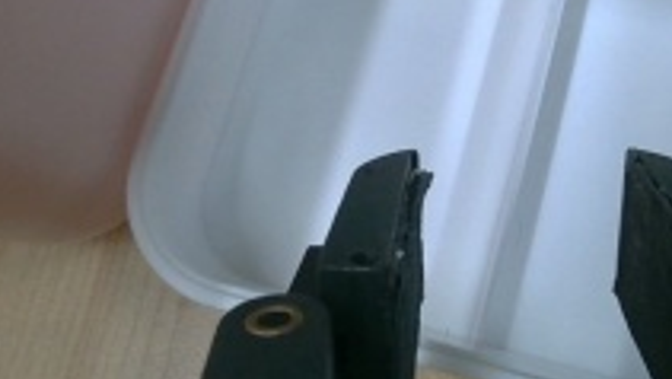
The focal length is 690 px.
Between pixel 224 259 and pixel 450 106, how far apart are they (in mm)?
66

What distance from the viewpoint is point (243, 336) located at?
71 millimetres

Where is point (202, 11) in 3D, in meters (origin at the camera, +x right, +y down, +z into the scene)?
(-0.029, -0.040, 0.162)

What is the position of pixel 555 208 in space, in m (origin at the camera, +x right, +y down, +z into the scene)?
(0.054, 0.005, 0.163)

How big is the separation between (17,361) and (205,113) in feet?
0.243

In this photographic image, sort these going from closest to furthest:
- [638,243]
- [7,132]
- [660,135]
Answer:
[638,243]
[7,132]
[660,135]

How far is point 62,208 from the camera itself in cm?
15.5

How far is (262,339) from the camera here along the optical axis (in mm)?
69

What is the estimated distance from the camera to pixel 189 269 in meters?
0.151

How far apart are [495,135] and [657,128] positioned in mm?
41

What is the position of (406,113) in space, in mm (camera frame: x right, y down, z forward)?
(18, -19, 174)

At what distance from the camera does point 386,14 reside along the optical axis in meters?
0.179

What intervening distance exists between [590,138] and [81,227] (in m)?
0.122

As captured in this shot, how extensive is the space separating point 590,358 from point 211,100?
108mm

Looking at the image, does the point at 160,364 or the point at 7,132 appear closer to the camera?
the point at 7,132

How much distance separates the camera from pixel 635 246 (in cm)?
9.4

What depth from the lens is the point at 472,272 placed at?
164mm

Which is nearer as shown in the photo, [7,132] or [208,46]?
[7,132]

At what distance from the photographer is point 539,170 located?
0.166 m

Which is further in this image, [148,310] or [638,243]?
[148,310]

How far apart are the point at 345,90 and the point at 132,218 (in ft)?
0.197

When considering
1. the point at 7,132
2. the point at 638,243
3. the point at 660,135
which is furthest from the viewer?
the point at 660,135

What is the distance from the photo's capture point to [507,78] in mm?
171
